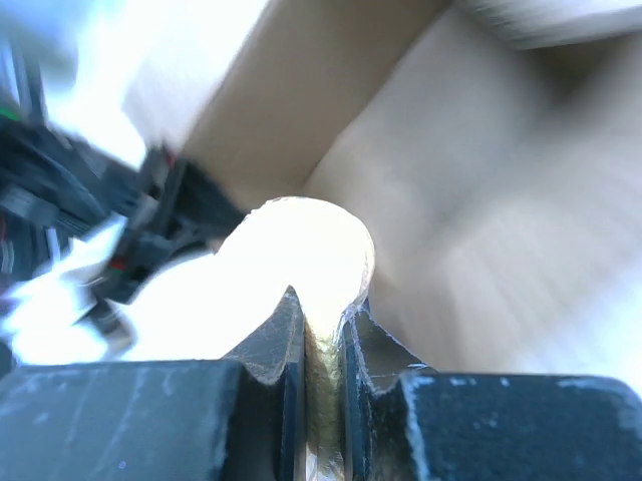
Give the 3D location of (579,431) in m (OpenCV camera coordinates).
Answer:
(0.020, 0.015, 0.031)

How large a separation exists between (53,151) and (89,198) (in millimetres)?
30

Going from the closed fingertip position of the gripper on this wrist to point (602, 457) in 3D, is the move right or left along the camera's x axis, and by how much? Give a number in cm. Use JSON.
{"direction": "right", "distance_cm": 2.2}

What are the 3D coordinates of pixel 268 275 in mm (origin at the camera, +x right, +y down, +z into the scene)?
(-21, 10, 135)

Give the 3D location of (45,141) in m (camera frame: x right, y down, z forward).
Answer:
(-0.154, -0.057, 0.212)

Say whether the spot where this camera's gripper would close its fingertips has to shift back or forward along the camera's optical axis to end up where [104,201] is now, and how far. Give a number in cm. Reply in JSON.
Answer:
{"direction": "forward", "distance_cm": 7.8}

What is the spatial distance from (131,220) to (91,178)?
3.3 cm

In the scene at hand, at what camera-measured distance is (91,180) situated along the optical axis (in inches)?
8.84

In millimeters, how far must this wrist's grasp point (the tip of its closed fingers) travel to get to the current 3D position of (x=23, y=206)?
175

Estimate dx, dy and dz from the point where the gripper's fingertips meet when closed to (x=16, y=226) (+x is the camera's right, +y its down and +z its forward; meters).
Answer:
(-0.170, -0.029, 0.064)

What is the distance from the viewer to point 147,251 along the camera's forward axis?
0.749 ft

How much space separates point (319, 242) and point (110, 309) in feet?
0.435

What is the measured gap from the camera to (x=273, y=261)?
0.137 meters

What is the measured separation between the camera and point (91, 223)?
0.226 meters

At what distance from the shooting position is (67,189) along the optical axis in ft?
0.717

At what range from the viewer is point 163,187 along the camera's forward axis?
25.6cm

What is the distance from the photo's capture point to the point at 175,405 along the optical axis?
0.106 feet

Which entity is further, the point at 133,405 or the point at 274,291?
the point at 274,291

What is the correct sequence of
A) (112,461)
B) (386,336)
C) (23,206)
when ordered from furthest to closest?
(23,206), (386,336), (112,461)

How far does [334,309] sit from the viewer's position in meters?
0.115

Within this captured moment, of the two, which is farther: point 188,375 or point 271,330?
point 271,330

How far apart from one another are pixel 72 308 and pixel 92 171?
0.272 feet

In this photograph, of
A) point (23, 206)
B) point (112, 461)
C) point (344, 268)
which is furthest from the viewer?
point (23, 206)

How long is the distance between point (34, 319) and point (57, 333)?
0.050 ft

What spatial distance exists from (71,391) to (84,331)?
18.2cm

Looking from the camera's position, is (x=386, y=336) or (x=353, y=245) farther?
(x=353, y=245)

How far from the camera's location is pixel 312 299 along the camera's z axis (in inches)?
4.80
